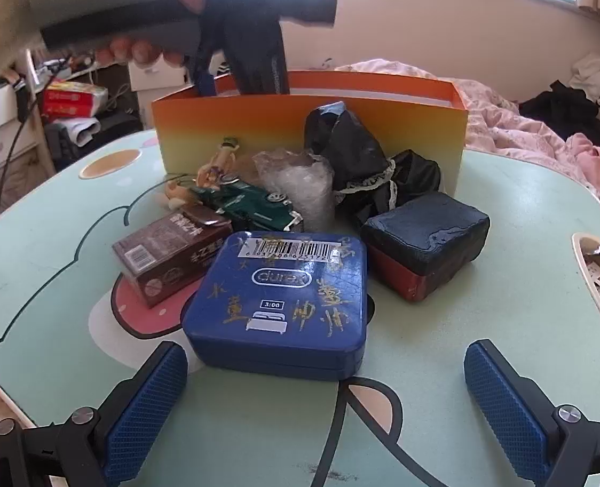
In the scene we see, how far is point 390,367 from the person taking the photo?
0.11 m

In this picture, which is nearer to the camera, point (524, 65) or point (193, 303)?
point (193, 303)

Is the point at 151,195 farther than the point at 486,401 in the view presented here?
Yes

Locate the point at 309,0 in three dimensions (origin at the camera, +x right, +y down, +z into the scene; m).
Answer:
(0.003, -0.170, 0.183)

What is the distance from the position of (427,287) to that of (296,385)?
0.07 m

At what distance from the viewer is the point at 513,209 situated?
0.648ft

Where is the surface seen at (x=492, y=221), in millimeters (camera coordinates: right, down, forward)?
(125, -15, 187)

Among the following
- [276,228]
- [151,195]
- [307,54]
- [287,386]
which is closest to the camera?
[287,386]

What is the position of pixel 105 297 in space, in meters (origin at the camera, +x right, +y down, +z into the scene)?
(-0.103, 0.027, 0.149)

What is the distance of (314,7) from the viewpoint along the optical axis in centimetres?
19.1

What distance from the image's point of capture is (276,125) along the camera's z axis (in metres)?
0.21

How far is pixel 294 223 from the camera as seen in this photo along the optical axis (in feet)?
0.51

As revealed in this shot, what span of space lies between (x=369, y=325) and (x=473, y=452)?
0.218 feet

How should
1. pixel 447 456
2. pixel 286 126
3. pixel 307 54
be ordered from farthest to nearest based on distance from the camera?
pixel 307 54, pixel 286 126, pixel 447 456

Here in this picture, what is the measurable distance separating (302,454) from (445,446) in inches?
1.82

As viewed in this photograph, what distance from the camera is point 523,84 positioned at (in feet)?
3.27

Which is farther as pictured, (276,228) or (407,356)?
(276,228)

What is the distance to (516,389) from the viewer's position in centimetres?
6.8

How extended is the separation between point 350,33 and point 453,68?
0.47 m

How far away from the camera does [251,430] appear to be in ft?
0.31

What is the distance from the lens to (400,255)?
126mm

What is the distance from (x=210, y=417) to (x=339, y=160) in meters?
0.13

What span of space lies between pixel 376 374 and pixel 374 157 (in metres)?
0.11
